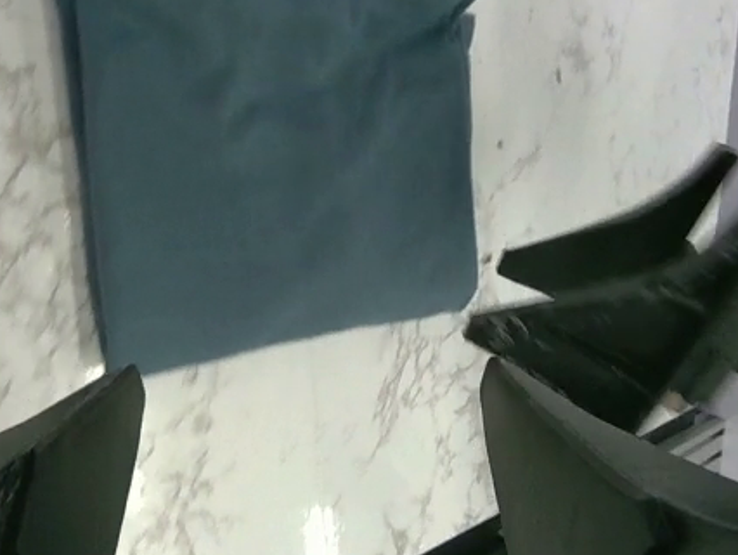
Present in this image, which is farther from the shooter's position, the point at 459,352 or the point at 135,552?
the point at 459,352

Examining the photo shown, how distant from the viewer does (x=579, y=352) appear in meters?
0.280

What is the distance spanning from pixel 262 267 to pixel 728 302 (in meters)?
0.224

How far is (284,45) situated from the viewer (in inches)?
14.14

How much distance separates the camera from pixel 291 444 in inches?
17.01

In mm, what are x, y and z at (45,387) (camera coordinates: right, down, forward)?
(-161, 55, 326)

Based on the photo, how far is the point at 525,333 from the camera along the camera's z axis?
0.938 ft

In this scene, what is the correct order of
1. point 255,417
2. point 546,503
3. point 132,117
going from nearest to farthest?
point 546,503 → point 132,117 → point 255,417

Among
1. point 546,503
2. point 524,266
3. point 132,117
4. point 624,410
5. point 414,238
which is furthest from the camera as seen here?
point 414,238

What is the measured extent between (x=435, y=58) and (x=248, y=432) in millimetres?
253

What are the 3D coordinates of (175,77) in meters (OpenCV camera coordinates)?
(-0.094, -0.097, 0.326)

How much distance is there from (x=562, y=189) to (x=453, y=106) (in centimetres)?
16.8

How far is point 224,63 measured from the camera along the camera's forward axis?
13.41 inches

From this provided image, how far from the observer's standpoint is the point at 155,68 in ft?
1.041

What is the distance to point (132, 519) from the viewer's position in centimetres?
36.9

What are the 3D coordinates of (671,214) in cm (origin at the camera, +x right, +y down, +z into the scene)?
(14.3, -3.0, 33.4)

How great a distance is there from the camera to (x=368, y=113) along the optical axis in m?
0.403

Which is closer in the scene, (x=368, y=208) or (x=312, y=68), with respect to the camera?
(x=312, y=68)

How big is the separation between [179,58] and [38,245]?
0.113m

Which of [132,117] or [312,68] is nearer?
[132,117]

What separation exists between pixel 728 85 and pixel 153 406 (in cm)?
63.3

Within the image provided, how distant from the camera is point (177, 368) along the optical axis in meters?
0.345

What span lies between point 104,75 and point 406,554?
1.332 feet
